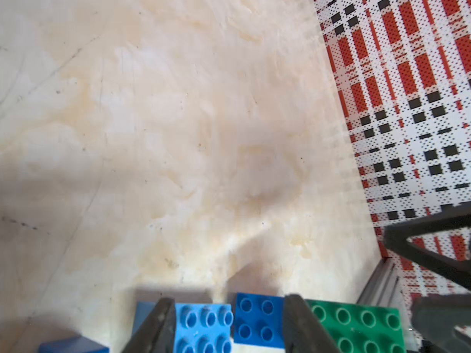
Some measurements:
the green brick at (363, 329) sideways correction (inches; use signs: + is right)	3
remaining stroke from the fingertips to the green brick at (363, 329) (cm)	4
